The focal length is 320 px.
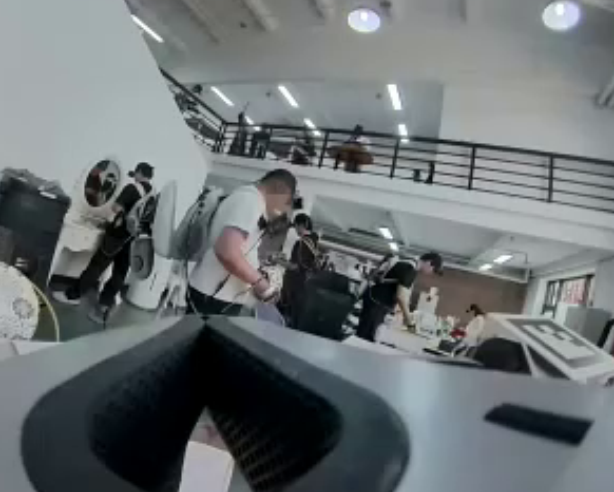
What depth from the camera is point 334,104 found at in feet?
22.14

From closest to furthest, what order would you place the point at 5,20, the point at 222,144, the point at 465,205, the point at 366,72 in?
1. the point at 5,20
2. the point at 465,205
3. the point at 366,72
4. the point at 222,144

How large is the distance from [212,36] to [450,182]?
581.3 centimetres

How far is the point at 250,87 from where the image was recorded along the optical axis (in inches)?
261.68

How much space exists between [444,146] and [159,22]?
629.6 cm

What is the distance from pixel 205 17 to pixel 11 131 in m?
5.61

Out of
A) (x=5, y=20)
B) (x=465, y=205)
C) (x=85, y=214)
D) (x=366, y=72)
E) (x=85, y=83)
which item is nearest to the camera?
(x=5, y=20)

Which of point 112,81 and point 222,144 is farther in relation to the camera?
point 222,144

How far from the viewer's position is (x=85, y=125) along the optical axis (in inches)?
91.97

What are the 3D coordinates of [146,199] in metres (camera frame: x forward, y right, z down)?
(2.576, -1.410, -0.379)

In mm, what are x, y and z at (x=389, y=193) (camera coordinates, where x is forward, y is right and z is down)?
(5265, 1329, -805)

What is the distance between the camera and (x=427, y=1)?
15.513 ft

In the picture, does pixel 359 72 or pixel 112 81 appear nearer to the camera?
pixel 112 81

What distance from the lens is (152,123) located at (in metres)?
3.12

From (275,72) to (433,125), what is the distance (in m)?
3.48

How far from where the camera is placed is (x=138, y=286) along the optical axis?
3.06m

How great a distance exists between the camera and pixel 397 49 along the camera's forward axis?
17.654ft

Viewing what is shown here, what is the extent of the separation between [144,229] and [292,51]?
5.15 m

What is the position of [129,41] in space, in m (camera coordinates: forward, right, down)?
(2.454, -1.729, -2.097)

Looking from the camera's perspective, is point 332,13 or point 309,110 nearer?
point 332,13

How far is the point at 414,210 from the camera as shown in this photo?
16.863 feet

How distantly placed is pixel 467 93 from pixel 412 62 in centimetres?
111.4

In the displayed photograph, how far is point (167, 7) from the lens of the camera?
5.02m
